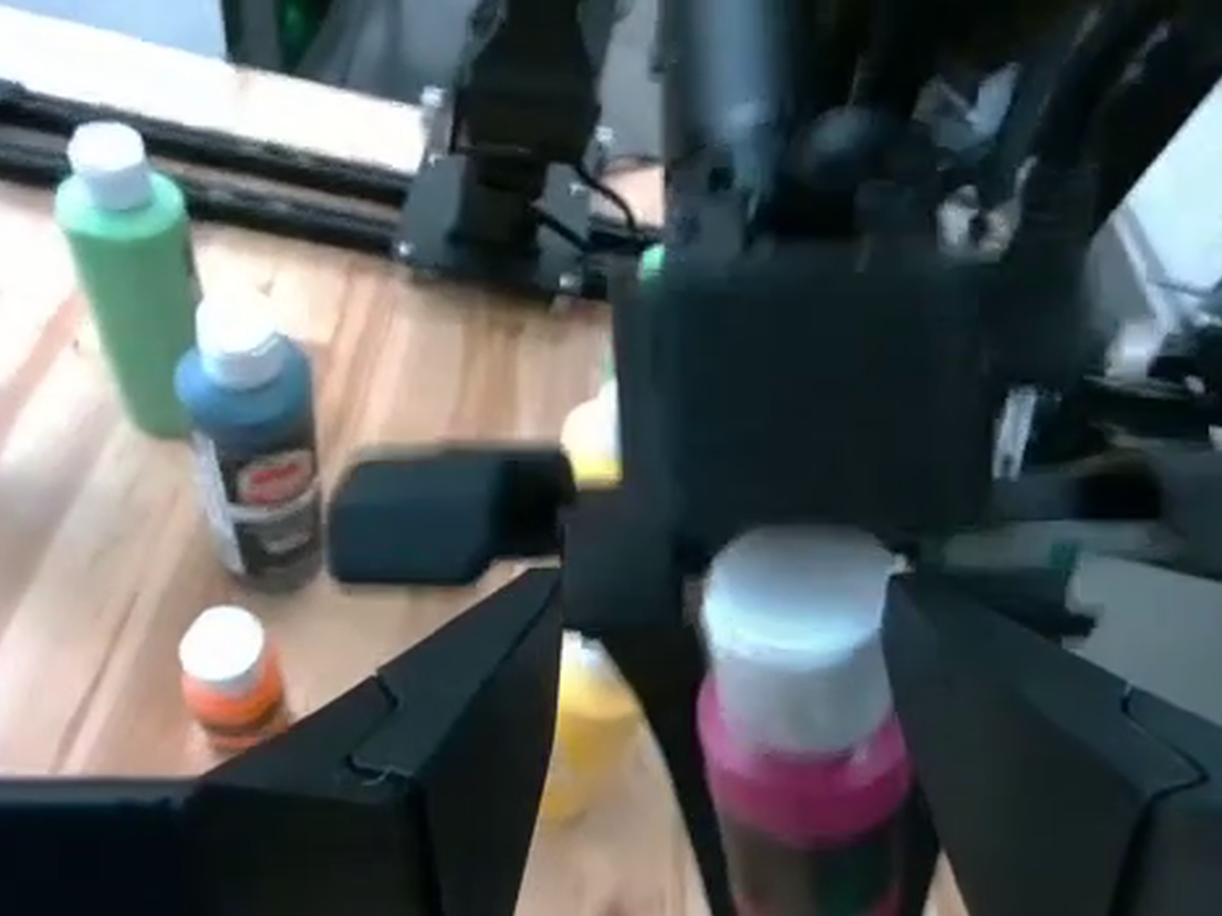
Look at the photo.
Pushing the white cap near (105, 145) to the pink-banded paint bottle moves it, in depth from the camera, closer
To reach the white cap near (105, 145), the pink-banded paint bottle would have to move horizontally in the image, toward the left.
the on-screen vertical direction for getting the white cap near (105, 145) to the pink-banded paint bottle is down
